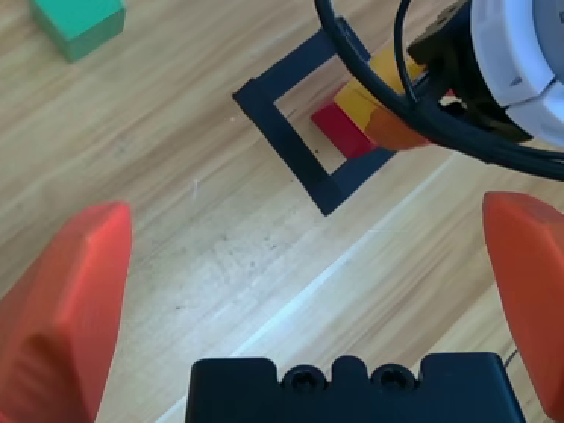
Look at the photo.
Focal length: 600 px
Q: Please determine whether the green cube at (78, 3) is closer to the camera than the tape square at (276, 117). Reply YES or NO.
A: YES
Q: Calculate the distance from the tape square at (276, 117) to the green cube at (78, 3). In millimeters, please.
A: approximately 143 millimeters
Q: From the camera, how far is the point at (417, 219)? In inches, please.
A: approximately 16.8 inches
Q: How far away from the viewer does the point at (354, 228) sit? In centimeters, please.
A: approximately 41.1 centimeters
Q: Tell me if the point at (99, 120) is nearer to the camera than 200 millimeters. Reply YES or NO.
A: NO
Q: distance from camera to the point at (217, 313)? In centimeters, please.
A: approximately 38.0 centimeters
